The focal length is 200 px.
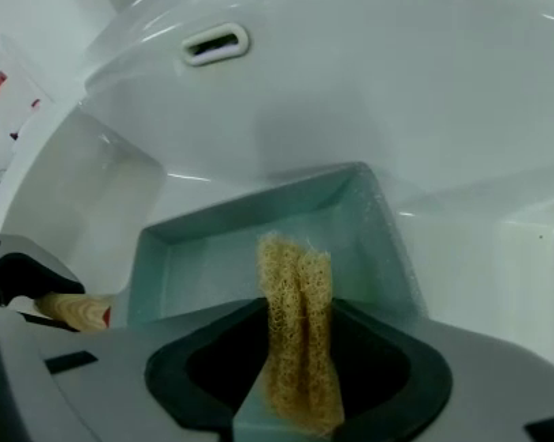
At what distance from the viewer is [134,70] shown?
0.423 feet

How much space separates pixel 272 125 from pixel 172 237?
13.4cm

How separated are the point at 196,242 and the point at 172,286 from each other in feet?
0.15

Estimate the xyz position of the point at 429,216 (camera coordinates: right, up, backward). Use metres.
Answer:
(0.110, 0.001, -0.126)

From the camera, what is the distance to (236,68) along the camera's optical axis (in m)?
0.10

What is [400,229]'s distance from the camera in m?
0.13

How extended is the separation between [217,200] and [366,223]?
13.7 cm

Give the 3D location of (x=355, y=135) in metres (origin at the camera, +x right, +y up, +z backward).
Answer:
(0.046, 0.050, -0.108)

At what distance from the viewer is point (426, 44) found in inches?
2.13

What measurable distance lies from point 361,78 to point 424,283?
0.435 ft

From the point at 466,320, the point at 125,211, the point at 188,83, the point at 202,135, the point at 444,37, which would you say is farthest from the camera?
the point at 125,211

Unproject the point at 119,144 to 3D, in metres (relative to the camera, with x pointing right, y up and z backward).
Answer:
(-0.226, 0.102, -0.245)

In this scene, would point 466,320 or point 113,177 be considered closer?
point 466,320

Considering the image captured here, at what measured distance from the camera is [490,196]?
0.09m

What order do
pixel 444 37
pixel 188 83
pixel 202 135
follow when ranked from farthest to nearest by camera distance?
1. pixel 202 135
2. pixel 188 83
3. pixel 444 37

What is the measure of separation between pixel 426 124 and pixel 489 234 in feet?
0.32

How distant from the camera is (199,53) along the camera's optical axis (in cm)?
10.3

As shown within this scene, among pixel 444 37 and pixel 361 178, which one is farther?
pixel 361 178

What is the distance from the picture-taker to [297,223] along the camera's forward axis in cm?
15.7

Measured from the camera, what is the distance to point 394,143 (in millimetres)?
101

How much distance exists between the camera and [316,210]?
153 mm

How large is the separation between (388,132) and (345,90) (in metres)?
0.03

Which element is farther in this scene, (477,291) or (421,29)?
(477,291)
